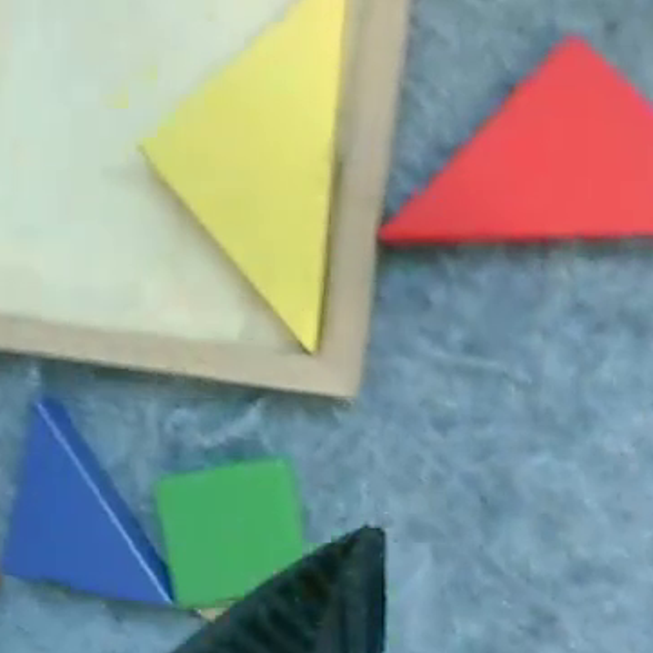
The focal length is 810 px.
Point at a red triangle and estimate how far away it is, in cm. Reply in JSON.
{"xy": [576, 161], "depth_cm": 19.9}
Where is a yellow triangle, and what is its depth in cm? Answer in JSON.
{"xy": [246, 145], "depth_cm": 20.2}
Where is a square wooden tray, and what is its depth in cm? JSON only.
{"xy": [46, 245], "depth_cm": 21.4}
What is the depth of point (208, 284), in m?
0.21
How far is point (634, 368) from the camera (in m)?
0.21
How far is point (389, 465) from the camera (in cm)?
21.3
